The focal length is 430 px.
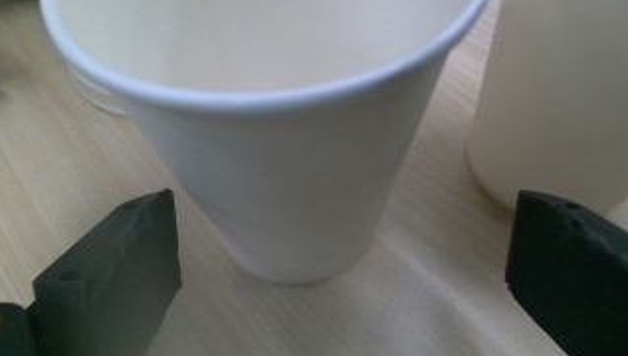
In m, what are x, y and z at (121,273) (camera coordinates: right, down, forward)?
(-0.032, 0.016, 0.070)

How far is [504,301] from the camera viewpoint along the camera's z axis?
0.425 ft

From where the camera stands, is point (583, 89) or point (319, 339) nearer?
point (583, 89)

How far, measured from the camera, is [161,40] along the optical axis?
10.5 cm

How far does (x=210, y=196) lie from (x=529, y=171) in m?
0.10

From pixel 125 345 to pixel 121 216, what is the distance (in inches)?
0.91

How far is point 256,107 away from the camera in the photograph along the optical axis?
0.05 m

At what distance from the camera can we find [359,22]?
0.12 metres

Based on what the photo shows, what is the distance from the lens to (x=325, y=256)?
0.383ft

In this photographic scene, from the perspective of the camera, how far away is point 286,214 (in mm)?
88

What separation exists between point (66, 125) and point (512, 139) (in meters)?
0.17

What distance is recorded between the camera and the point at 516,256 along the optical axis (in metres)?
0.09

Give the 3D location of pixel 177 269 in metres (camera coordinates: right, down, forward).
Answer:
(-0.031, 0.021, 0.097)

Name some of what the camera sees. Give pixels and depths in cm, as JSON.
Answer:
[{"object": "white paper cup", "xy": [284, 99], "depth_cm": 5.4}]

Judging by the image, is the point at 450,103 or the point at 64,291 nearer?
the point at 64,291

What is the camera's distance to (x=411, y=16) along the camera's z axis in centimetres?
10.4

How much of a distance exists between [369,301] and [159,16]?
9.8 centimetres

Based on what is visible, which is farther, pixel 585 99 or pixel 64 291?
pixel 585 99
